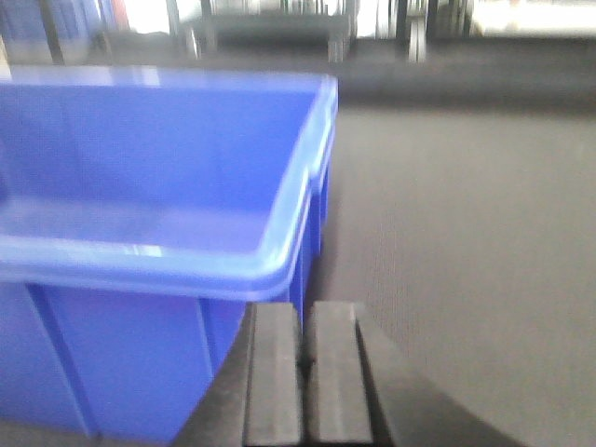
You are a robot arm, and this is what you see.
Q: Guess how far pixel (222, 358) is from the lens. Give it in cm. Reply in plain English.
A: Approximately 25.8 cm.
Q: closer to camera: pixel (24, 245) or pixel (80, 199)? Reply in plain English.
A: Pixel (24, 245) is the nearer one.
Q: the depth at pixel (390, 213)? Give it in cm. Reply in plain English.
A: Roughly 59.7 cm from the viewpoint.
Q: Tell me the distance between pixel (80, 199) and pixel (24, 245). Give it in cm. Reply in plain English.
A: Roughly 40.4 cm in a straight line.
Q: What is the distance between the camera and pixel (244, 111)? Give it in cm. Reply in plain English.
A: It's 52.2 cm away.
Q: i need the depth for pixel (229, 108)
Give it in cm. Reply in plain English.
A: About 52.3 cm from the camera.
